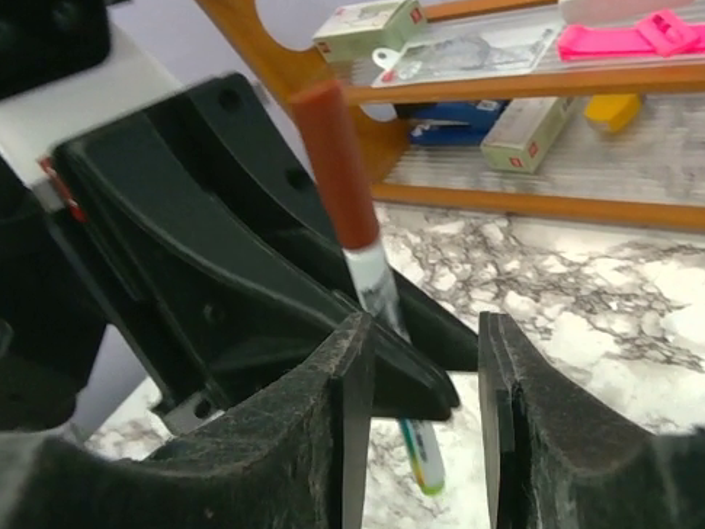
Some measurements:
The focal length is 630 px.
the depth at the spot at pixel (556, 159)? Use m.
0.62 m.
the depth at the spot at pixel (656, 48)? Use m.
0.38 m.
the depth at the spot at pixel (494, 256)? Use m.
0.58 m.
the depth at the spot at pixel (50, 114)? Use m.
0.20 m.
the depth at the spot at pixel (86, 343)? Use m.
0.30 m.
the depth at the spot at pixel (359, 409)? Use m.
0.13 m.
